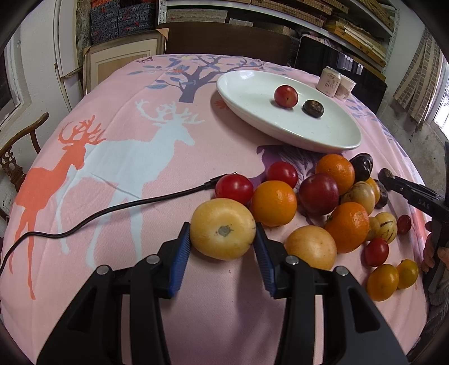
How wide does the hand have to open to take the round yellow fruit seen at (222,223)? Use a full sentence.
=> From the image, the width of the round yellow fruit seen at (222,223) is estimated at 4.2 cm.
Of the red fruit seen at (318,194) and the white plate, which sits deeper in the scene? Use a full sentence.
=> Of the red fruit seen at (318,194) and the white plate, the one farther from the camera is the white plate.
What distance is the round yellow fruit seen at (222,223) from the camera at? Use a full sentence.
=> Relative to the camera, the round yellow fruit seen at (222,223) sits at a depth of 10.3 cm.
